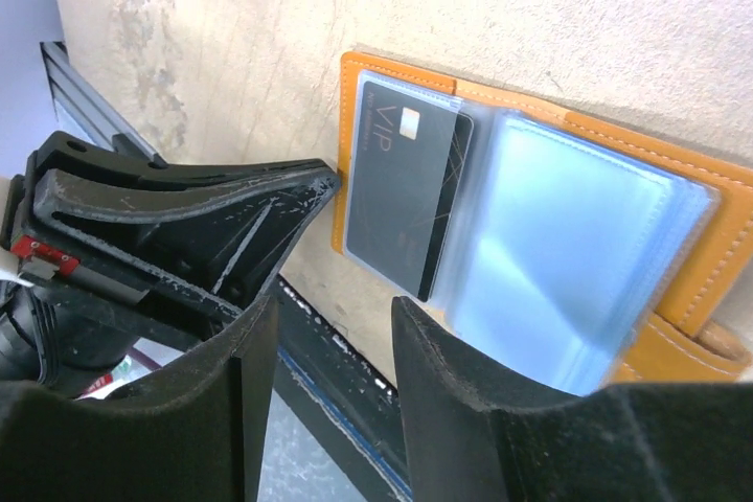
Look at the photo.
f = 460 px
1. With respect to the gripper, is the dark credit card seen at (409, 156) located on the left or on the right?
right
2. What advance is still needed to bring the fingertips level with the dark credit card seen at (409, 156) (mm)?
around 64 millimeters
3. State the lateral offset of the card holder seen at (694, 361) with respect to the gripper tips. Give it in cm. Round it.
right 9 centimeters
